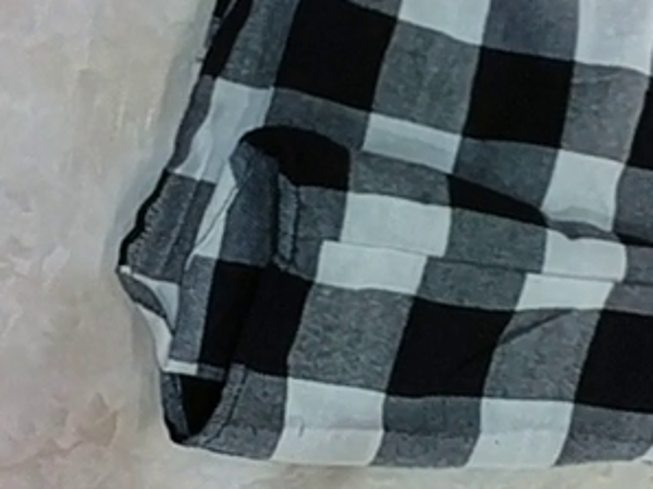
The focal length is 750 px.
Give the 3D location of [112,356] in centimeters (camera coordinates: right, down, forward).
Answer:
(-8.2, 4.3, 27.9)

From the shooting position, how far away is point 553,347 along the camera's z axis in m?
0.28

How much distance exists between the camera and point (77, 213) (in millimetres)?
277

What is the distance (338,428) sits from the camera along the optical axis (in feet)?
0.88

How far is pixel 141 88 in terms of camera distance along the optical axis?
0.916 ft

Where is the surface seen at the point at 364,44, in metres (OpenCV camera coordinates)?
(0.014, -0.076, 0.279)

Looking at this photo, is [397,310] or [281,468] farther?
[281,468]

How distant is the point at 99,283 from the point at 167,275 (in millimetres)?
29

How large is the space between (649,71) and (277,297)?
18.0cm

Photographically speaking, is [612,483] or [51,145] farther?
[612,483]

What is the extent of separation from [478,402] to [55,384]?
16.3 cm

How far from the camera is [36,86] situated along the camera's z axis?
0.897ft

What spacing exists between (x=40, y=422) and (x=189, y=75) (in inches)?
5.79

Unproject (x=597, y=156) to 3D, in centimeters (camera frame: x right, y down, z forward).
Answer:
(11.0, -3.5, 28.8)

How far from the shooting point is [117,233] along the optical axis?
27.9 centimetres

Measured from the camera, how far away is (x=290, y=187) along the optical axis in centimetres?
25.6

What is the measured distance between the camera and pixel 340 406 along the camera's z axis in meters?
0.27

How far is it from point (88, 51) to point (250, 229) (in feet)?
0.31

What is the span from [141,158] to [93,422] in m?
0.10

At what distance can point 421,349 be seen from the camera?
0.27 meters
